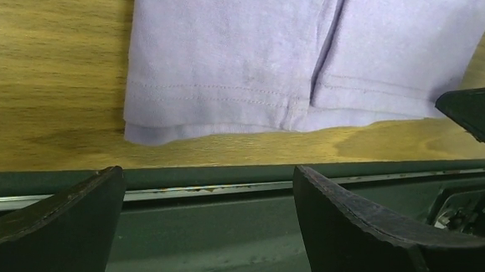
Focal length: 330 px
**hmm, the cloth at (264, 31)... left of my hand or right? Use a full sentence.**
To center on the cloth, the arm must translate right.

**What's the forward offset of the cloth from the fingertips along the tool axis? Use a full sentence.**
In the pointing direction, the distance still to close between the jaws and the cloth is 0.065 m.

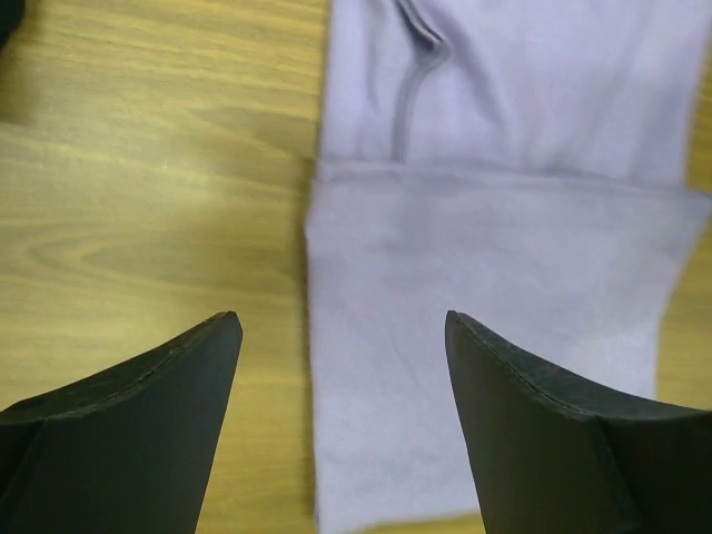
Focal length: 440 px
**hmm, the cloth at (497, 184)... left of my hand or right? Use a full sentence.**
To center on the cloth at (497, 184), the arm must translate right.

**What's the forward offset of the cloth at (497, 184) from the fingertips along the tool axis? Use a full sentence.**
In the pointing direction, the distance still to close between the jaws and the cloth at (497, 184) is 0.118 m.

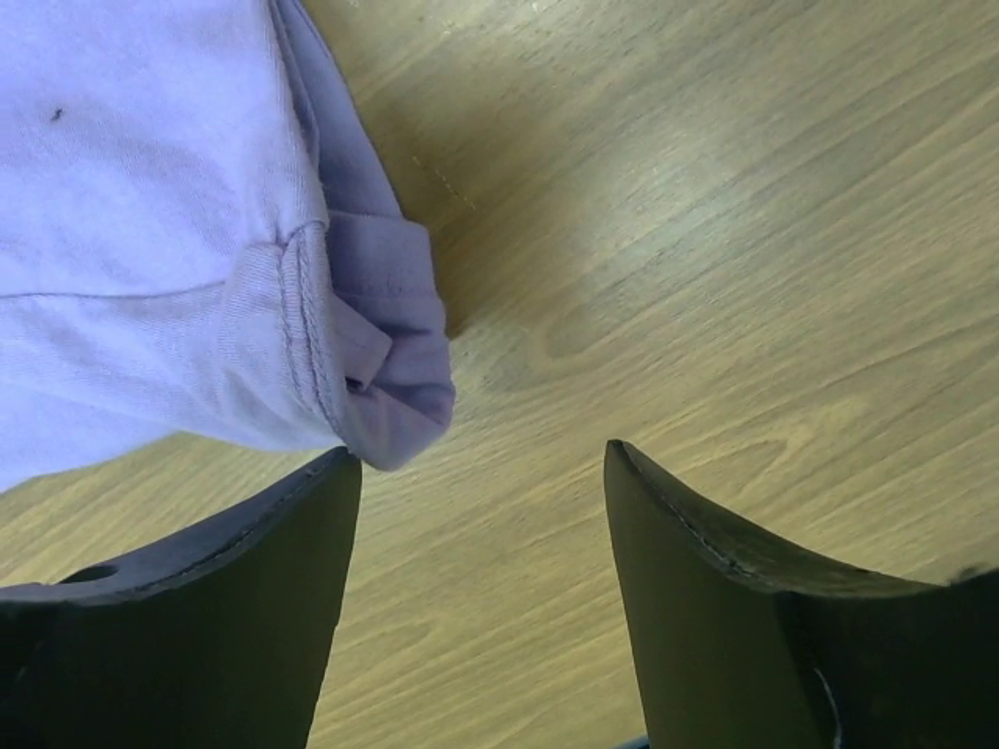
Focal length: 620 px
**hmm, the purple cloth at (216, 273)... left of my hand or right? Use a full sentence.**
To center on the purple cloth, the arm must translate left.

**What's the forward offset of the purple cloth from the fingertips along the tool axis? Use a full sentence.**
In the pointing direction, the distance still to close between the jaws and the purple cloth is 0.037 m.

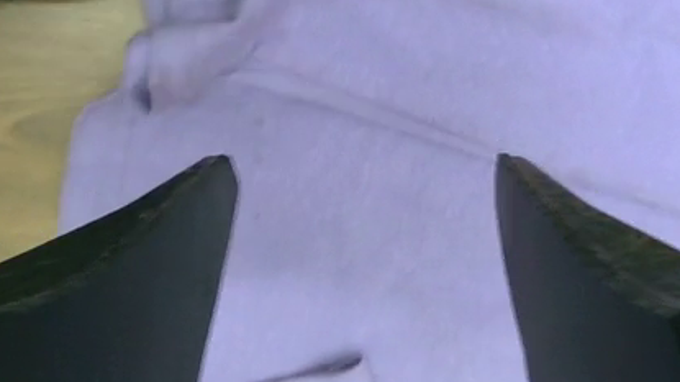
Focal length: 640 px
**What's the forward offset of the cloth at (358, 43) from the fingertips along the tool axis? Use a full sentence.**
In the pointing direction, the distance still to close between the jaws and the cloth at (358, 43) is 0.093 m.

